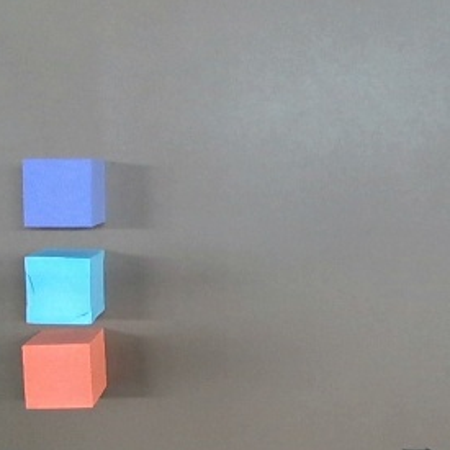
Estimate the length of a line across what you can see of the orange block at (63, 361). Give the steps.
Actual size ≈ 7.3 cm
Edge pixels: (63, 329), (63, 408)
Size in pixels = 408 − 329 = 79 px
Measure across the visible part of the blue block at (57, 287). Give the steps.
Actual size ≈ 6.8 cm
Edge pixels: (27, 287), (103, 287)
Size in pixels = 103 − 27 = 76 px
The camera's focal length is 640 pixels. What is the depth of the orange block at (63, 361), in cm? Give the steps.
Distance from the camera = focal length × actual size / size in pixels = 640 × 7.3 / 79 = 59.1 cm
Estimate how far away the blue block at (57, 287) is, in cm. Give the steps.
Distance from the camera = focal length × actual size / size in pixels = 640 × 6.8 / 76 = 57.3 cm
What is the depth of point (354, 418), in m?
0.646
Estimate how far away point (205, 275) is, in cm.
62.8
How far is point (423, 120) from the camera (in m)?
0.612
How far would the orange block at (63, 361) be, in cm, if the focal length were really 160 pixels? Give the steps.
Distance from the camera = focal length × actual size / size in pixels = 160 × 7.3 / 79 = 14.8 cm
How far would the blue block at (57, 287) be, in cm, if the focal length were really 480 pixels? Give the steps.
Distance from the camera = focal length × actual size / size in pixels = 480 × 6.8 / 76 = 42.9 cm
